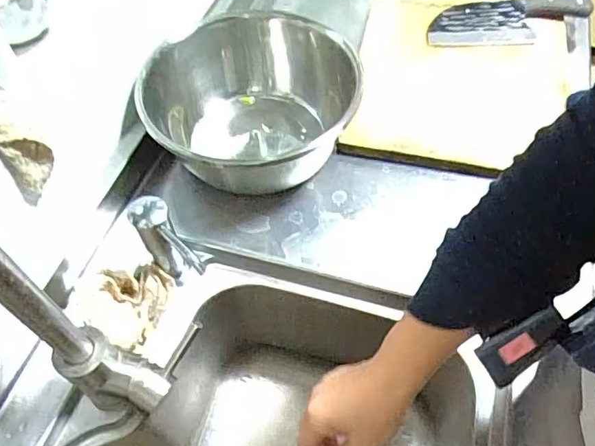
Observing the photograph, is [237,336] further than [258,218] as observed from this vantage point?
Yes

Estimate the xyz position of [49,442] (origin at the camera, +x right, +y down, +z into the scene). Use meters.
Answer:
(-0.229, 0.202, 0.474)

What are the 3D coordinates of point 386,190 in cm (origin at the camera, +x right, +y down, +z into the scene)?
(10.8, -4.0, 62.0)

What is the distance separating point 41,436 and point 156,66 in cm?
40.2

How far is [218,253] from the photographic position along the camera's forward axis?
590 mm

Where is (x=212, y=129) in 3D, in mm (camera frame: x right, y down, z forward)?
(-114, -126, 694)

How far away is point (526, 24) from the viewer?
758mm

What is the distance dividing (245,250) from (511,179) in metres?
0.311

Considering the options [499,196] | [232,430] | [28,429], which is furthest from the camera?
[232,430]

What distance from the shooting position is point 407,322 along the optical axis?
0.413m

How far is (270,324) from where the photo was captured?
651 millimetres

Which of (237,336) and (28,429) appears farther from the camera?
(237,336)

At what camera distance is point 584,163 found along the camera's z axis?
0.335 metres

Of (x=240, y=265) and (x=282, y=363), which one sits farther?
(x=282, y=363)

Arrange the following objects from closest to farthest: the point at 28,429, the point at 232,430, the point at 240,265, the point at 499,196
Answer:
the point at 499,196 → the point at 28,429 → the point at 240,265 → the point at 232,430

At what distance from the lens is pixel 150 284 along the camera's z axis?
21.34 inches

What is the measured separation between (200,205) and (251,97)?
19.3 centimetres

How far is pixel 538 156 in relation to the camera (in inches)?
14.09

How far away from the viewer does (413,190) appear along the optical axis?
61.4 centimetres

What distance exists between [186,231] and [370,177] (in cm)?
23.3

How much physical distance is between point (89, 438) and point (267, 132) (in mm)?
419

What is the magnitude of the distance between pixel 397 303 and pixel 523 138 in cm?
53.4

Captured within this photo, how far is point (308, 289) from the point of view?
571 millimetres
